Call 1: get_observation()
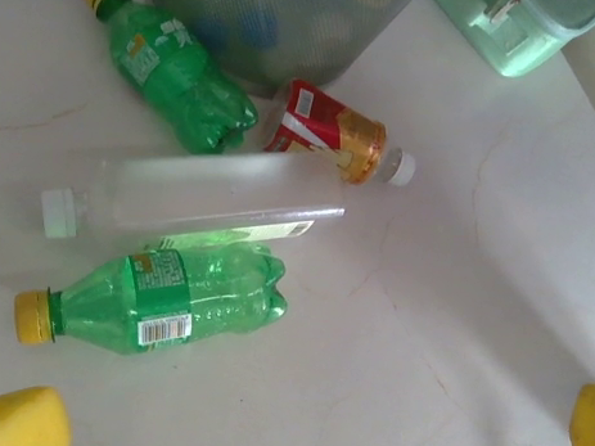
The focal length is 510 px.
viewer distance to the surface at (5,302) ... 31.5cm
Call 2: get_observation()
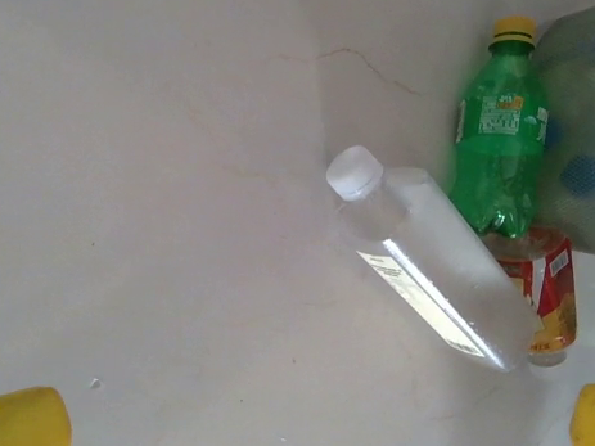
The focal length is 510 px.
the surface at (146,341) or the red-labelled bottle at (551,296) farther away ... the red-labelled bottle at (551,296)
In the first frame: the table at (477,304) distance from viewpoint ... 46.4cm
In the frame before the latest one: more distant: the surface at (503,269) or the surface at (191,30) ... the surface at (503,269)
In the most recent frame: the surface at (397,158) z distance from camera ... 35.7cm
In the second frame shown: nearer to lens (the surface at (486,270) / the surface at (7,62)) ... the surface at (7,62)
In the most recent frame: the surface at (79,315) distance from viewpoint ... 25.0cm
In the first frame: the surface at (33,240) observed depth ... 33.5cm
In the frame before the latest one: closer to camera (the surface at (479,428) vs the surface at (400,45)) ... the surface at (479,428)
